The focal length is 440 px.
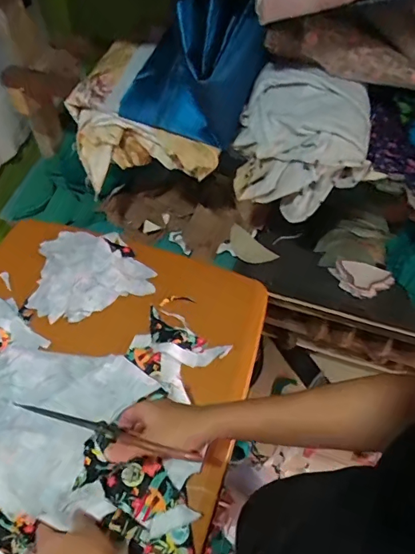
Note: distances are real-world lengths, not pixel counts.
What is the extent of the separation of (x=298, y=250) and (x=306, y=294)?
98 mm

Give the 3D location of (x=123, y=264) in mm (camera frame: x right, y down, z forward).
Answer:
(-140, -21, 743)

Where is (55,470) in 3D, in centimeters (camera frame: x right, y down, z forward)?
(-17.8, 22.7, 51.4)

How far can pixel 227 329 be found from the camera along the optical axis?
72.8cm

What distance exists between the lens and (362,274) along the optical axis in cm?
83.8

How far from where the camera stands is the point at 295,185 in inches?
26.72

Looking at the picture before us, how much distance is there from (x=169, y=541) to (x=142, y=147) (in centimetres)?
56.2

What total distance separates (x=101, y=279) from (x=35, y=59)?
499 millimetres

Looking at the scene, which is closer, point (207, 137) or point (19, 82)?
point (207, 137)

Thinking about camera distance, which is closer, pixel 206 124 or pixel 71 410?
pixel 71 410

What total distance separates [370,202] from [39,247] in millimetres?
649

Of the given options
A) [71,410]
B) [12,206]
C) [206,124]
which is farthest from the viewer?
[12,206]

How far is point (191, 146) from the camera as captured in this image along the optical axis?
677 millimetres

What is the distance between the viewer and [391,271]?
2.781ft

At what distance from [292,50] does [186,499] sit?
61.4cm

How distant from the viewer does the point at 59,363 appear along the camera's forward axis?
61.4 cm

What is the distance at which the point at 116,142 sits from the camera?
0.712m

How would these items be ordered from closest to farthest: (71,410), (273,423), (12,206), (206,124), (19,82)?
(273,423) < (71,410) < (206,124) < (19,82) < (12,206)

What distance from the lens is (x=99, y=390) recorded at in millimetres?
585

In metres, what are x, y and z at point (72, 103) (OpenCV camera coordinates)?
(-0.210, -0.270, 0.695)

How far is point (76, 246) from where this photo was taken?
30.25 inches

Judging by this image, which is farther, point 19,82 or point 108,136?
point 19,82

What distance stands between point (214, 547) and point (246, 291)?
792mm
